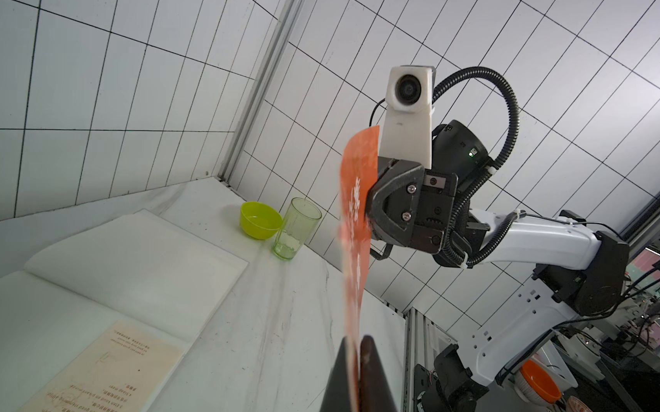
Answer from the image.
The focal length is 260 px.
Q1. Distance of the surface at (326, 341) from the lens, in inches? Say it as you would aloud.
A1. Twenty-one inches.

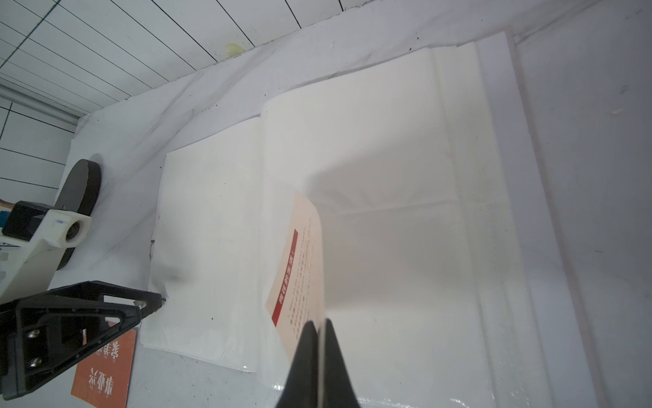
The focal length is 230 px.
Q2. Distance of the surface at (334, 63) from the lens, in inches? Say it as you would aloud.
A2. Nine inches.

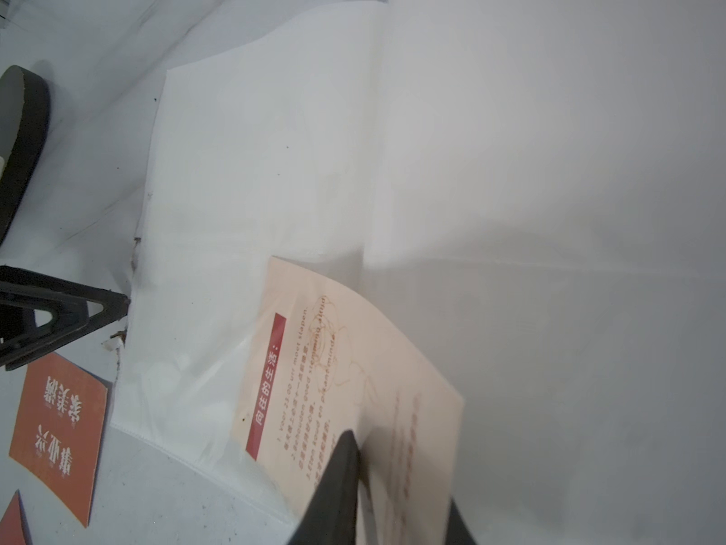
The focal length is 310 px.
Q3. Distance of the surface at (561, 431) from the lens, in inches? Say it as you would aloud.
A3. Four inches.

